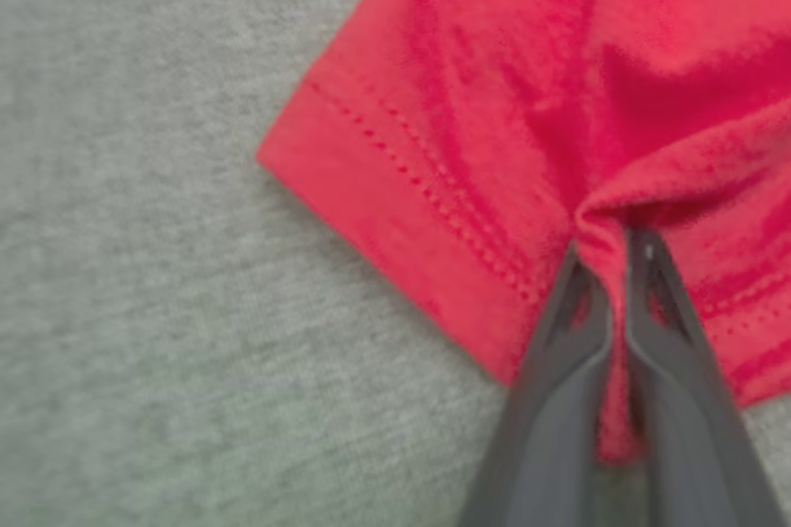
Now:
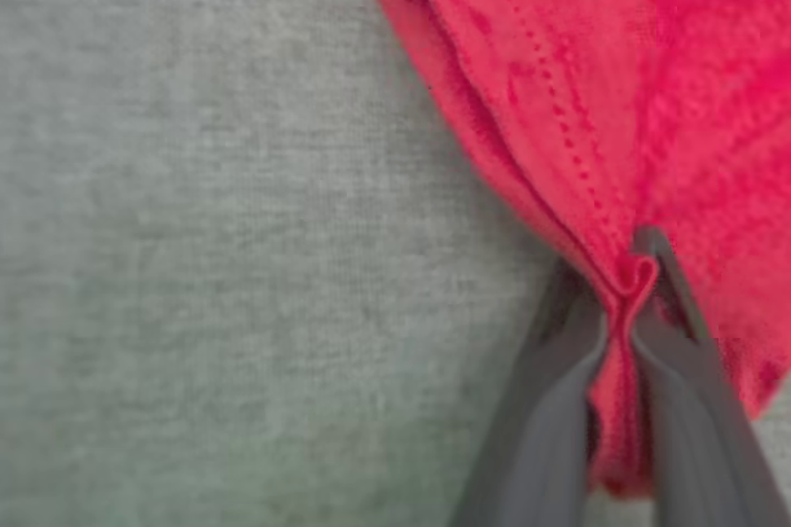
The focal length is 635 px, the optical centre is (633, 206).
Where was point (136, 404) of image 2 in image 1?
out of view
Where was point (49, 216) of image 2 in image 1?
out of view
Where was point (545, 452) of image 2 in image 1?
on the gripper
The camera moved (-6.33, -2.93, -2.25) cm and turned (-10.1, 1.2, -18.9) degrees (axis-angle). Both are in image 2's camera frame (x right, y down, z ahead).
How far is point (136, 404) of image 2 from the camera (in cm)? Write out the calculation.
Same point in image 1: out of view, so can't triangulate
Depth ~ 7.7 cm
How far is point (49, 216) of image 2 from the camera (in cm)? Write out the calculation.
Same point in image 1: out of view, so can't triangulate
Depth ~ 7.8 cm
